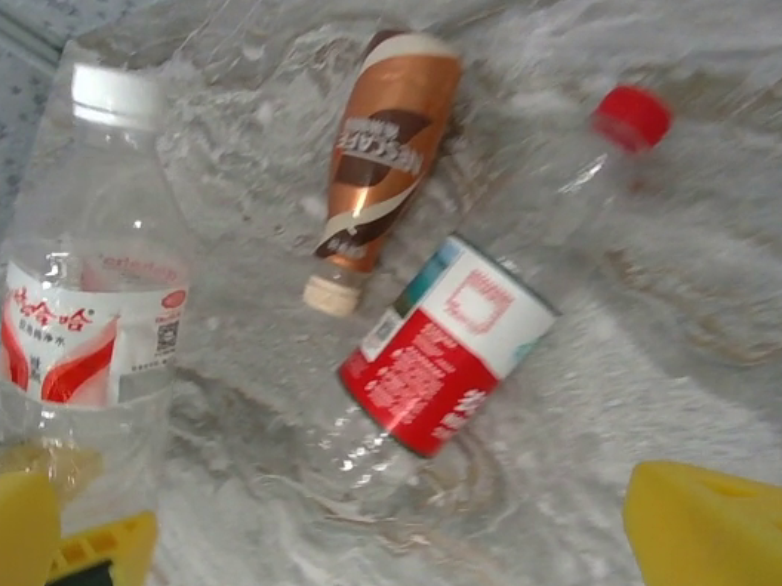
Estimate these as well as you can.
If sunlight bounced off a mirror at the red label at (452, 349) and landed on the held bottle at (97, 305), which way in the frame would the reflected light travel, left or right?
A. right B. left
B

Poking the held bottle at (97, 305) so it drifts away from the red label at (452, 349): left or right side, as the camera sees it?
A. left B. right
B

